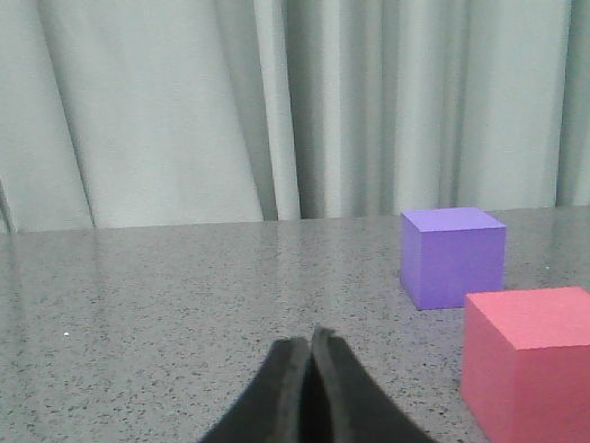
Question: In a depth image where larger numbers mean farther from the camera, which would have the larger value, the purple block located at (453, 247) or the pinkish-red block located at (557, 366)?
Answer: the purple block

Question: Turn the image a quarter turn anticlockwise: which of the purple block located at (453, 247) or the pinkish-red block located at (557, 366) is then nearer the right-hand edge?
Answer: the pinkish-red block

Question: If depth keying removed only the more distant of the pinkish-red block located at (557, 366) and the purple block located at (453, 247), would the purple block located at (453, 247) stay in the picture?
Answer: no

